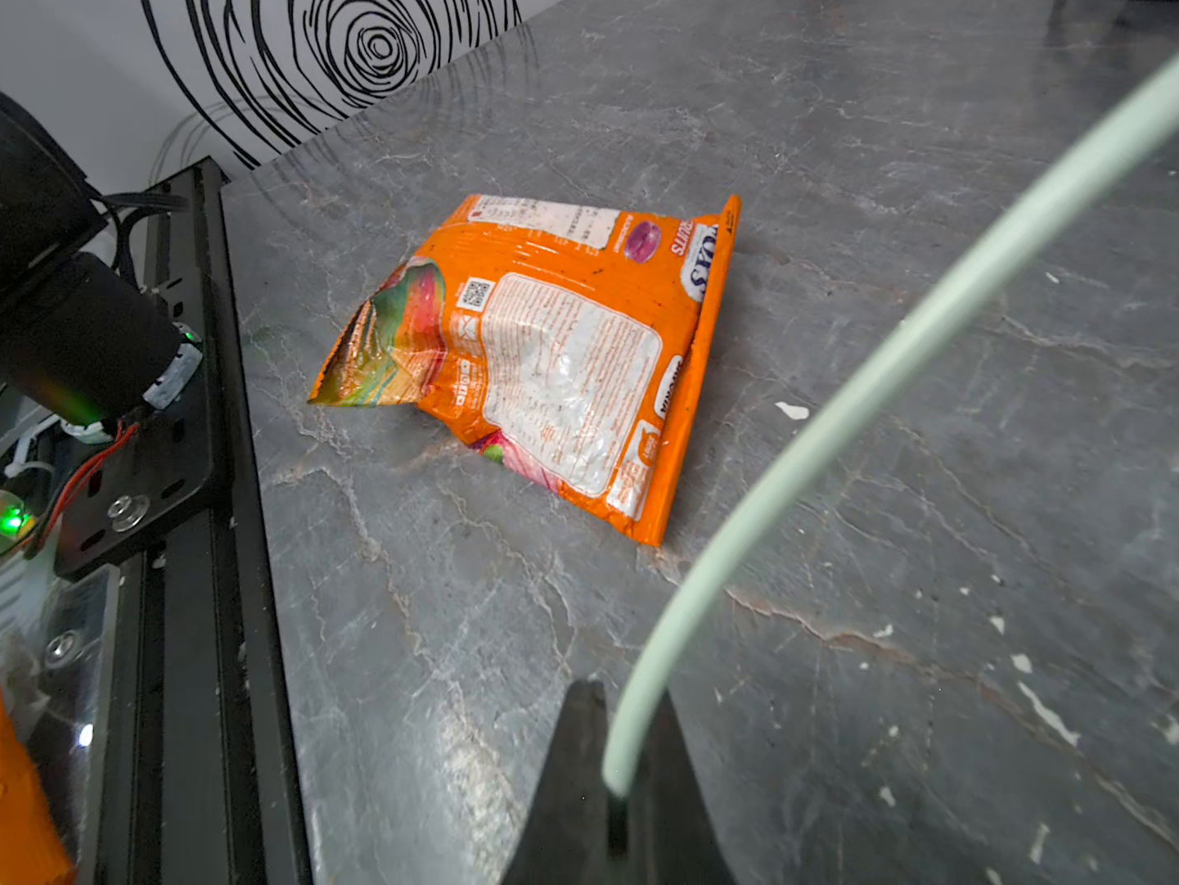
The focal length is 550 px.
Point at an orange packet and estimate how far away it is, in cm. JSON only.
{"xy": [541, 327], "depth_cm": 18.4}
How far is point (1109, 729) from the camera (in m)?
0.123
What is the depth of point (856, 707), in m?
0.137
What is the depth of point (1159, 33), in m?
0.262
